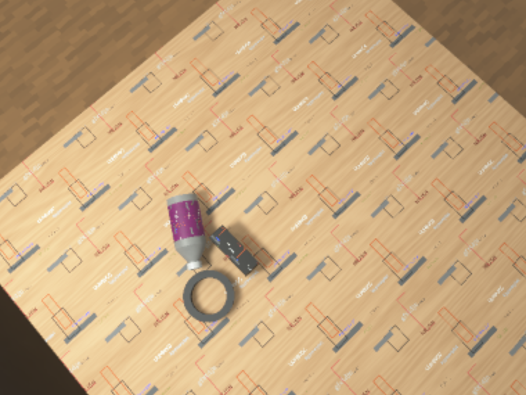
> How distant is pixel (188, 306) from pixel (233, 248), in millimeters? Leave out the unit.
154
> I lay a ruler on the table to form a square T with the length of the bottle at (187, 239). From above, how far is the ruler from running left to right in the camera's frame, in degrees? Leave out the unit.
15
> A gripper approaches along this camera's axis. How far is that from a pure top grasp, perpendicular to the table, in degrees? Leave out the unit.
12
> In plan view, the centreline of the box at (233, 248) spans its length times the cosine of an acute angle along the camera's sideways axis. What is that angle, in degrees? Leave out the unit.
45
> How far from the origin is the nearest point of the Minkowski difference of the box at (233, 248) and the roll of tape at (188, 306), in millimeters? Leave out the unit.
30
